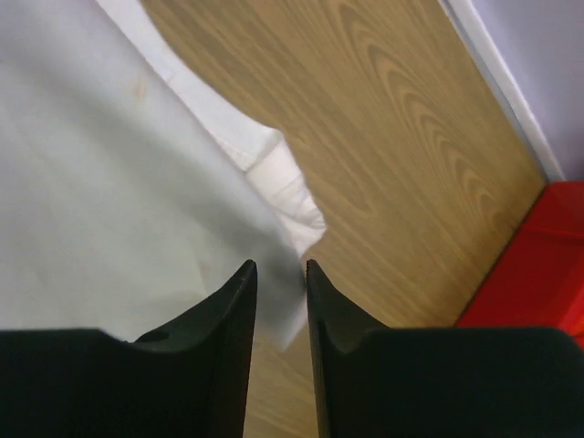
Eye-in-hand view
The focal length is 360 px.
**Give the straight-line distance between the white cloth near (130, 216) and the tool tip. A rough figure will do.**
3in

